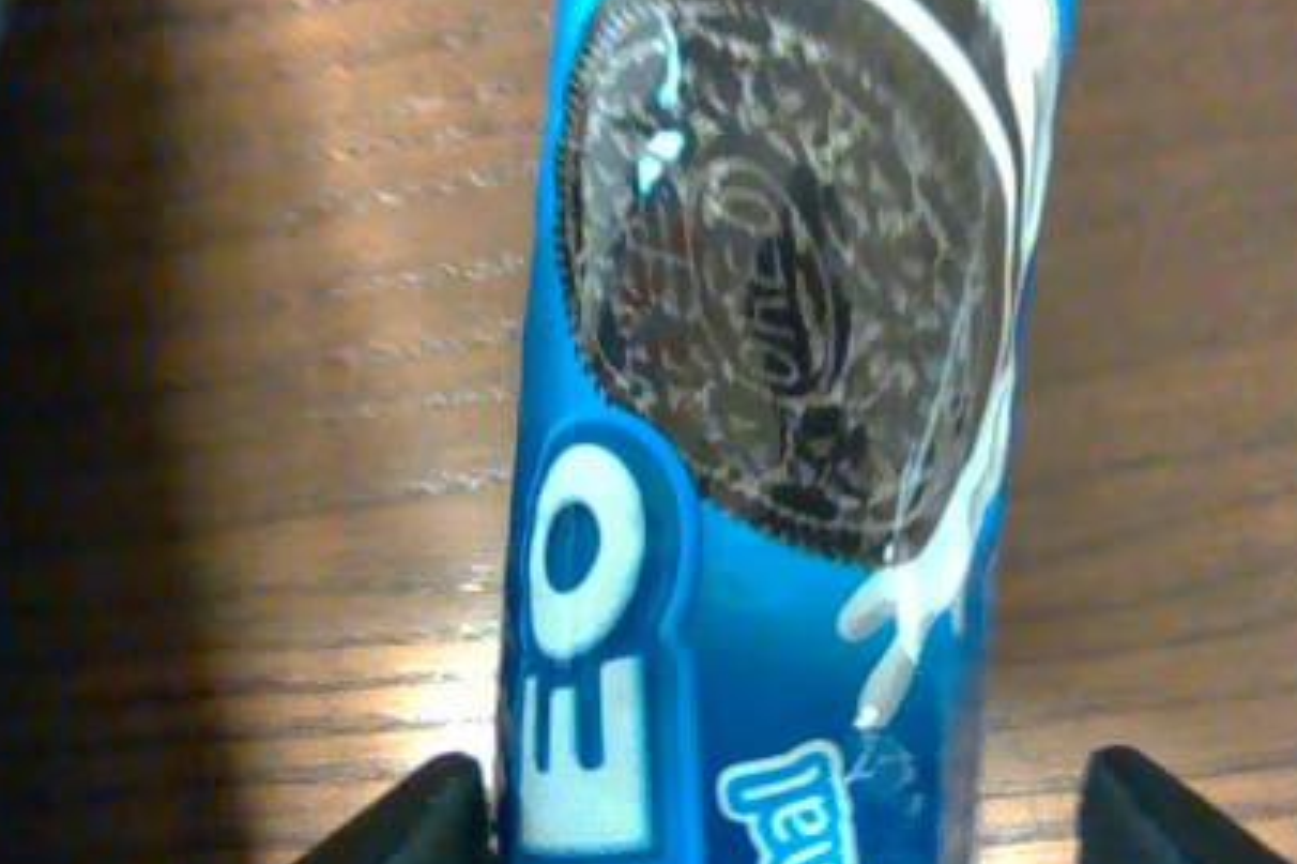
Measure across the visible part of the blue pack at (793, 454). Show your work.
Real span ≈ 3.8 cm
Edges: (521, 426), (1003, 476)
Span in the image = √((1003 - 521)² + (476 - 426)²) = 485 px
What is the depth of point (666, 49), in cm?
7.3
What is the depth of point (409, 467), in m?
0.118
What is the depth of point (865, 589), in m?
0.076
